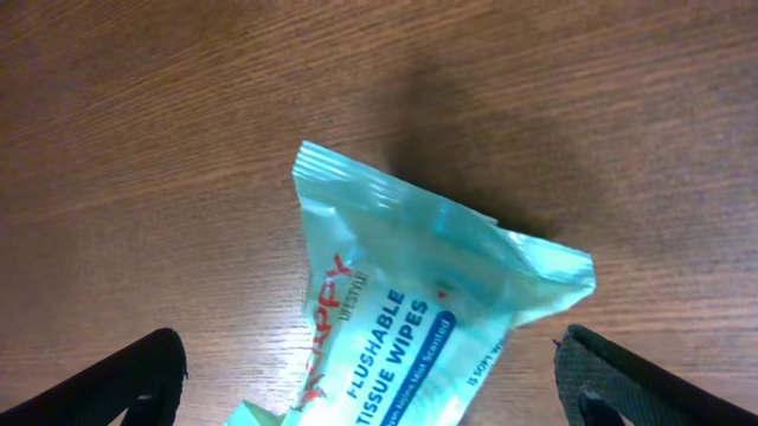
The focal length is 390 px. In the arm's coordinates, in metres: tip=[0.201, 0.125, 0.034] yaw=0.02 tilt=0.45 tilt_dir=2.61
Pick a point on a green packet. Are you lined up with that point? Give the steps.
Green packet: pixel (430, 279)
Spot straight below the gripper: (376, 349)
Offset right in the image: about 0.011 m
Offset up in the image: about 0.019 m
Image right, in the arm's axes = (cos(yaw), sin(yaw)) = (cos(0.02), sin(0.02)) = (1.000, 0.020)
Image up, in the arm's axes = (-sin(yaw), cos(yaw)) = (-0.020, 1.000)
Move = offset right * image right + offset up * image up = 0.011 * (1.000, 0.020) + 0.019 * (-0.020, 1.000) = (0.011, 0.019) m
Target = tip + move = (0.201, 0.125) + (0.011, 0.019) = (0.212, 0.144) m
Distance to move = sqrt(0.011^2 + 0.019^2) = 0.022 m
Lined up (within 0.02 m)? 0.022 >= 0.02, so no
